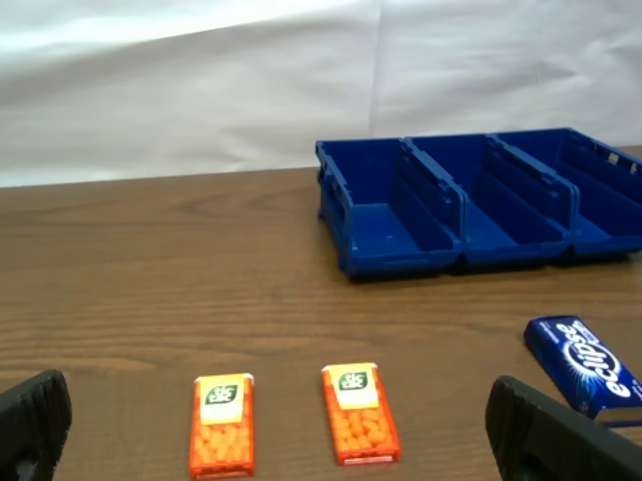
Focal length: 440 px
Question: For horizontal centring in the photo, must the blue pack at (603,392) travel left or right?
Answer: Left.

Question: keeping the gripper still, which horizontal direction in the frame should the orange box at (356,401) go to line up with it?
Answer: Left.

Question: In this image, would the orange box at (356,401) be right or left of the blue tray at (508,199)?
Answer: Left.

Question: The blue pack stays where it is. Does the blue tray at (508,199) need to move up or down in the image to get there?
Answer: Down.

